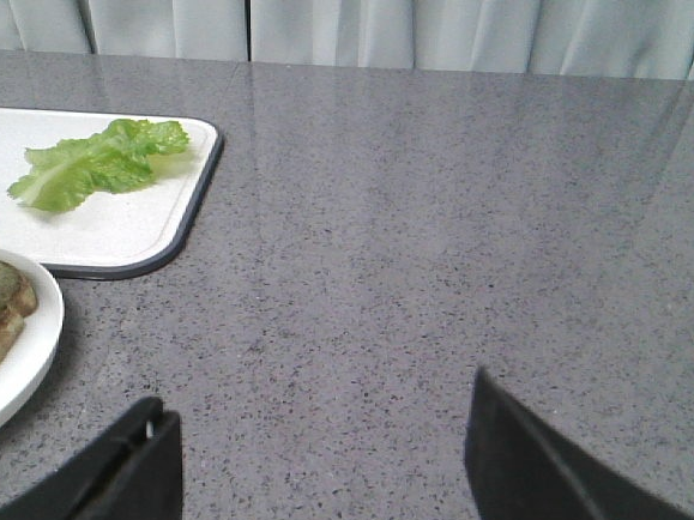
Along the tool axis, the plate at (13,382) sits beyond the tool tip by 177 mm.
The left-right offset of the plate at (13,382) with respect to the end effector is 162 mm left.
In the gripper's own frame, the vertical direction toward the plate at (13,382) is down.
